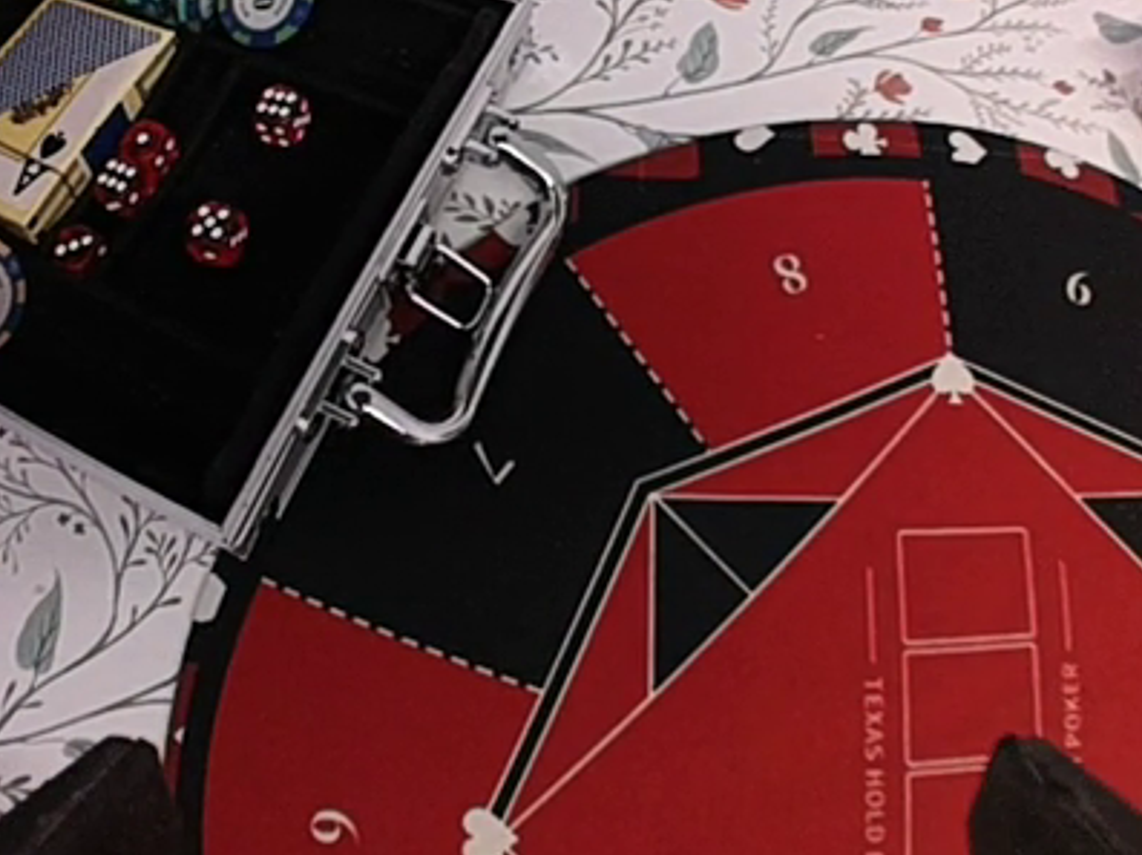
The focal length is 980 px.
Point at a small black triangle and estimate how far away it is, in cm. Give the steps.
Position in the image: (755, 536)
Edges: (744, 579), (746, 502)
Apparent size = sqrt((746 - 744)^2 + (579 - 502)^2) = 77 px
Actual size: about 2.3 cm
Depth = focal length * actual size / apparent size = 980 * 2.3 / 77 = 29.3 cm
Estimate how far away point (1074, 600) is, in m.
0.276
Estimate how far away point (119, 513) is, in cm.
27.9
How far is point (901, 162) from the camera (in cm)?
34.0
